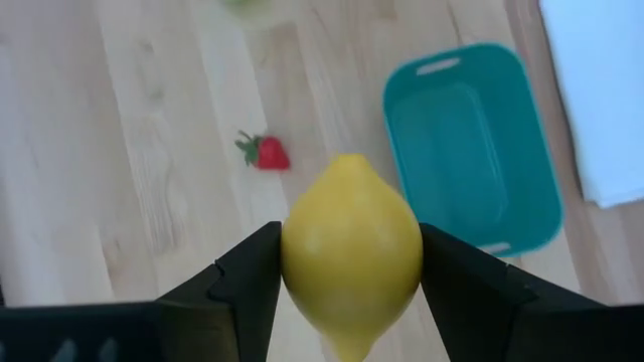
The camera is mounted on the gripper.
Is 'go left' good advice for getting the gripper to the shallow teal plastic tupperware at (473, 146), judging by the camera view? no
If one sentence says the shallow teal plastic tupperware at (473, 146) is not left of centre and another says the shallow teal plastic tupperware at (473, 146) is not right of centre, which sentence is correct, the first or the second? the first
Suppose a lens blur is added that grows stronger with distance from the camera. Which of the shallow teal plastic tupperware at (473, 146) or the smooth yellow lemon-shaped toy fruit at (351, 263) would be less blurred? the smooth yellow lemon-shaped toy fruit
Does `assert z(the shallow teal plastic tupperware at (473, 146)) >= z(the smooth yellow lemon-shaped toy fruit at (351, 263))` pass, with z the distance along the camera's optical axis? yes
